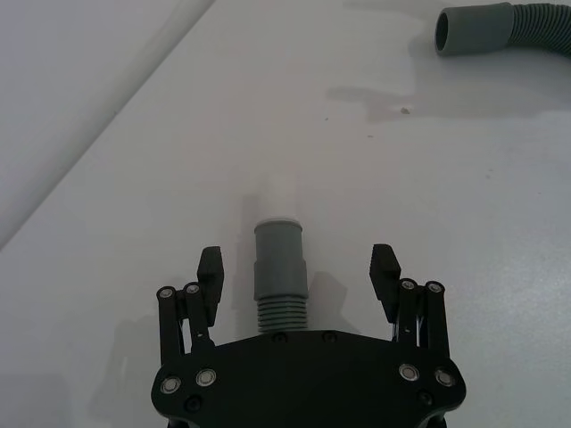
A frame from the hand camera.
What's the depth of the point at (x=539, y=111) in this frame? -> 22.6 cm.
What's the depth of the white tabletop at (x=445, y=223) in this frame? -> 19.3 cm.
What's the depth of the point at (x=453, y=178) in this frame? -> 20.6 cm.
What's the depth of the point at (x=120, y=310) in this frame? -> 18.0 cm.
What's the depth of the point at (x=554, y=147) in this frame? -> 21.3 cm.
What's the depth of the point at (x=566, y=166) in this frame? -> 20.6 cm.
